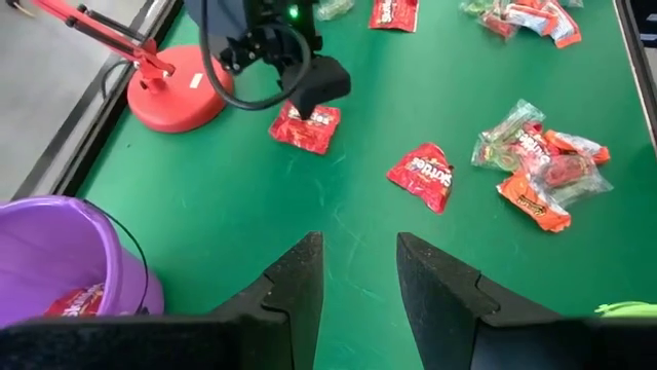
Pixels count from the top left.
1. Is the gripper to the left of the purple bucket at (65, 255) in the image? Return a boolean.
false
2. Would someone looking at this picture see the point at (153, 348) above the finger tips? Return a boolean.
false
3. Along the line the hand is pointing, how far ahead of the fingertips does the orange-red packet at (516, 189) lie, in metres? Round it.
0.25 m
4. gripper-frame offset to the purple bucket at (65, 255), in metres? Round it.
0.27 m to the left; 0.12 m down; 0.19 m forward
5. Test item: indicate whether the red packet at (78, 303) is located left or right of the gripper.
left
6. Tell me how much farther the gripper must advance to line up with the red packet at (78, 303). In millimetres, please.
159 mm
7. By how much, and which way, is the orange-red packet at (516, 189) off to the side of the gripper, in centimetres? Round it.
20 cm to the right
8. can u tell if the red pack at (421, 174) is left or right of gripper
right
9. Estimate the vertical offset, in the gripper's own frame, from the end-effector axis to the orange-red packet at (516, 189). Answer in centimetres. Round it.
7 cm down
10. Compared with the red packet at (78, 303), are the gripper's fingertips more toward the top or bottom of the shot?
top
